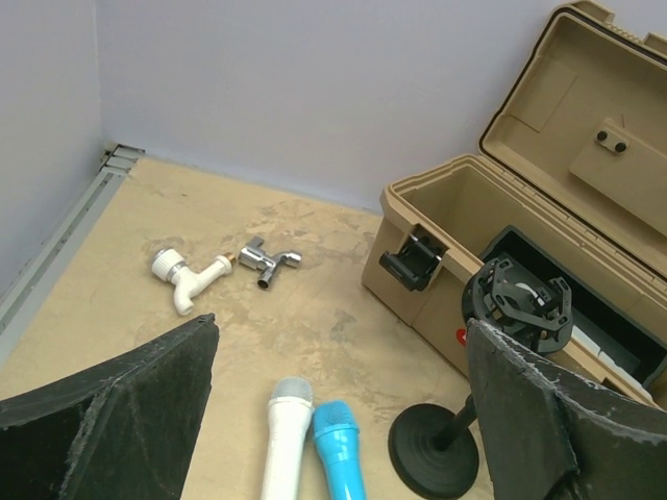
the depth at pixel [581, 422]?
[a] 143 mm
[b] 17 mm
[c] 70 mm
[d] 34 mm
[c] 70 mm
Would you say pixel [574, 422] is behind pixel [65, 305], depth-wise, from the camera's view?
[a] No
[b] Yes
[a] No
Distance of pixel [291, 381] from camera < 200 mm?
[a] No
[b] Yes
[a] No
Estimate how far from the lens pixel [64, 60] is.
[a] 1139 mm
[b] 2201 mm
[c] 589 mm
[c] 589 mm
